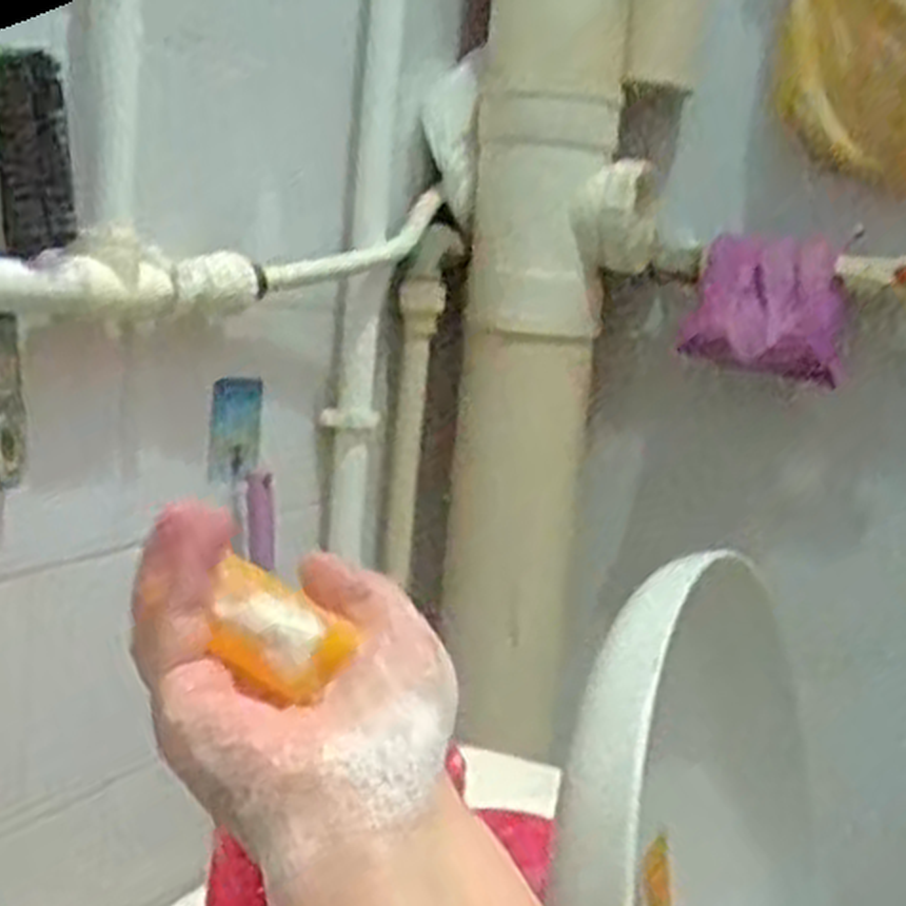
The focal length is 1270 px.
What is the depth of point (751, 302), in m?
1.058
